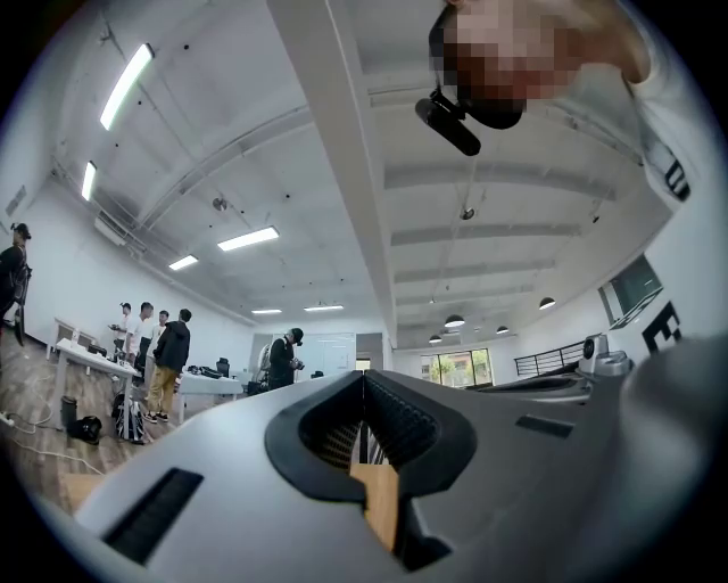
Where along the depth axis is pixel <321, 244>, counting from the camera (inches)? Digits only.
149.1
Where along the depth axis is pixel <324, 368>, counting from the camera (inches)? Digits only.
215.2
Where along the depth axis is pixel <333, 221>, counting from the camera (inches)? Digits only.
126.5
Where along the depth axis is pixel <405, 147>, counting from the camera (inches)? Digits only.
78.4
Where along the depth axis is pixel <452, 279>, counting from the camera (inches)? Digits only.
199.7
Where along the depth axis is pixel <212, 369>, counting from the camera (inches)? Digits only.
103.8
